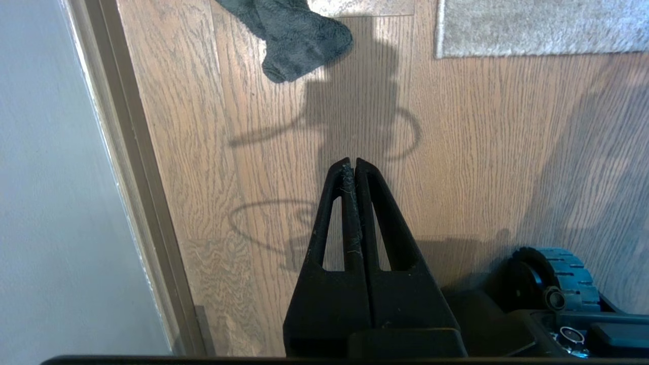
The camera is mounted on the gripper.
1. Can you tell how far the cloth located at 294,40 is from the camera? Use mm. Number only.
385
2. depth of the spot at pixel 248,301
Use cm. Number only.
60.7
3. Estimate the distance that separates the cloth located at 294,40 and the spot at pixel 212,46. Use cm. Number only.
12.0
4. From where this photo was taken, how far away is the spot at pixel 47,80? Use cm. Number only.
32.6
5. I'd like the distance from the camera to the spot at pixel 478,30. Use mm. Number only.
413
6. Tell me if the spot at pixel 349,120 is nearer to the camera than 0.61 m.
yes
